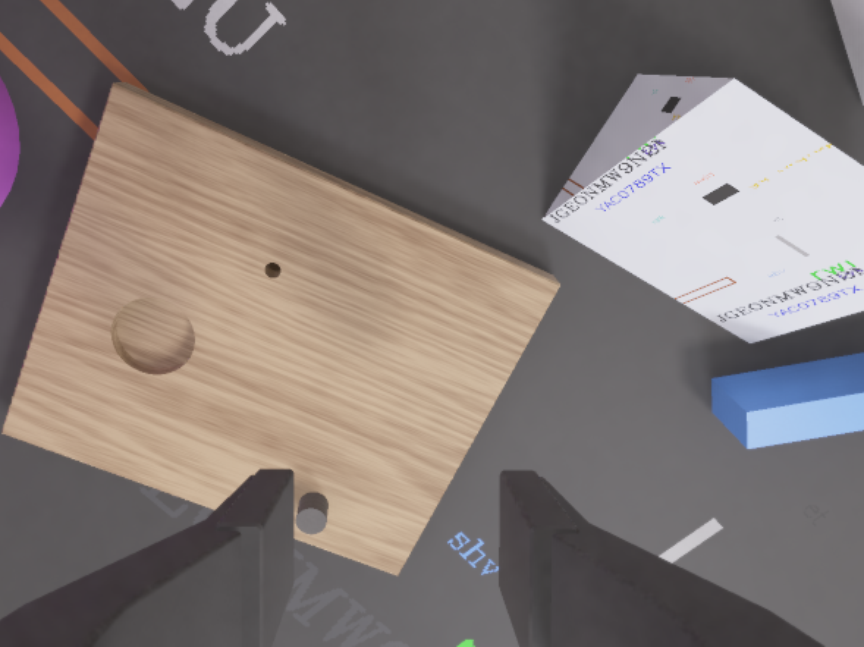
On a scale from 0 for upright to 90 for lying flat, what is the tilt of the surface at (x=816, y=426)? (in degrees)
90
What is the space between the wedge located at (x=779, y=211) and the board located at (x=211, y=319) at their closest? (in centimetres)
1.2
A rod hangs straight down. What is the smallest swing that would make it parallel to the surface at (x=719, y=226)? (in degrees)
41
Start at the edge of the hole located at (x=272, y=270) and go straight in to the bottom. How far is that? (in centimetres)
0.7
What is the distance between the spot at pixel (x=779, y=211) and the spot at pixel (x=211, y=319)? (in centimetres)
14.4
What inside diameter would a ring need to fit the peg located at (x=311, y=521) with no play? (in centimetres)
0.9
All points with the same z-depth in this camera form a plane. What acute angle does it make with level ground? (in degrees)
21
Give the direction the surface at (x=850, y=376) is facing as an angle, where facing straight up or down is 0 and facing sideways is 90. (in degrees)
90
